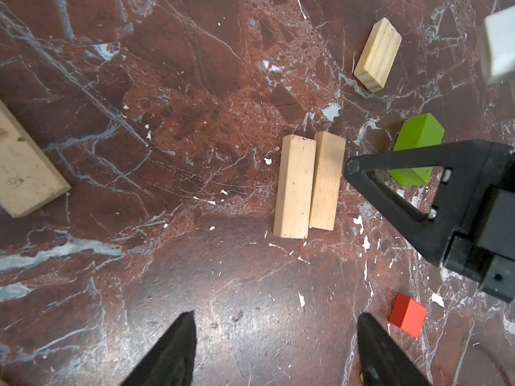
Looking down the gripper's axis, the fingertips are behind the red cube near (406, 319) by 11 cm.
To center on the red cube near (406, 319), the arm must translate right.
